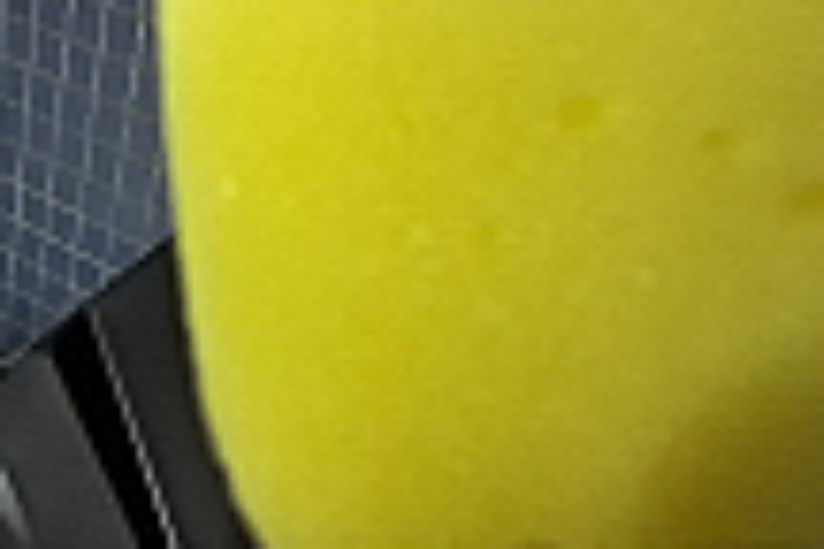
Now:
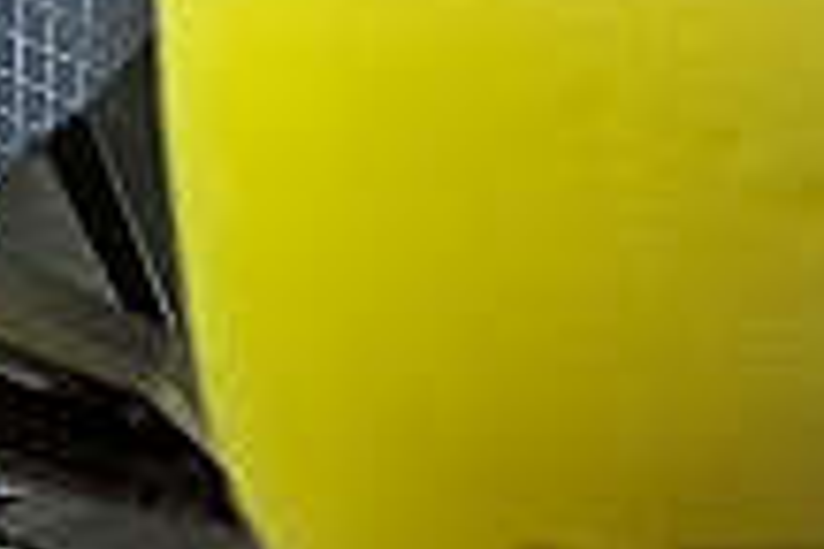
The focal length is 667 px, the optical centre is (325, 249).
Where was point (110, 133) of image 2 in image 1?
[110, 334]
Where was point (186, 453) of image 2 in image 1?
out of view
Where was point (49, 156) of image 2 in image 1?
[53, 359]
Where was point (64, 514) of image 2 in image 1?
out of view
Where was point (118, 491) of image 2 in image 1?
out of view
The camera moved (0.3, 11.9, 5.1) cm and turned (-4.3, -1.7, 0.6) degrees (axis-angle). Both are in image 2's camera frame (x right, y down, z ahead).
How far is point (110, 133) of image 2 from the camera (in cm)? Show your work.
In image 1: (110, 334)
Lens distortion: small
Corrected for the turn = (110, 334) rotated by (4.3, 1.7, -0.6) degrees = (134, 285)
Shift in y = 285 - 133 = 152 px
Pixels from centre = 285 - 249 = 36 px
Depth = (focal length · move down - pixels from centre · move ahead) / shift = (667 · 11.9 - 36 · 5.1) / 152 = (7937.3 - 183.6) / 152 = 7753.7 / 152 = 51.0 cm
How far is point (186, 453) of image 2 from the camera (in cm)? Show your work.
In image 1: out of view, so can't triangulate
Depth ≈ 30.2 cm
